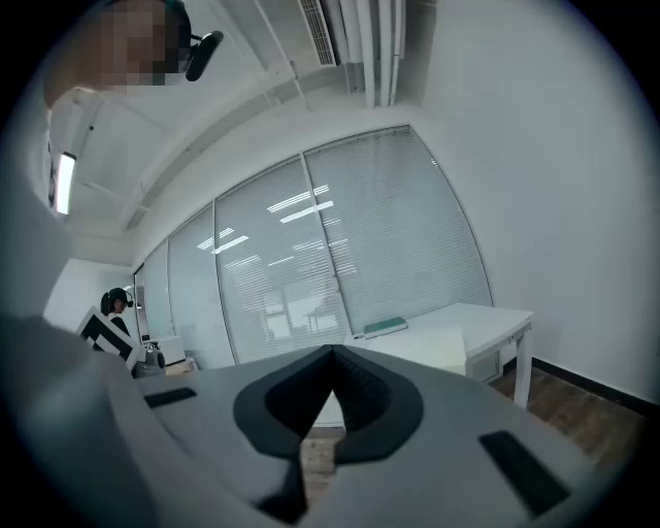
1. Please compare the point at (254, 261) and the point at (436, 296) and say which is nearer to the camera.
The point at (436, 296)
2. Tell me the distance from the viewpoint to the point at (262, 328). Roughly is fine.
1.2 m
3. Need depth of the point at (190, 260) from the camera. Roughly is fine.
1.5 m
4. Guess how far the point at (193, 306) is from the lens. Roughly is fine.
1.4 m
5. How long would a straight line from the point at (190, 260) to the point at (242, 133) be? Roughly is fine.
1.8 m
6. The point at (193, 306) is how far from the point at (436, 296)? Roughly is fine.
2.3 m
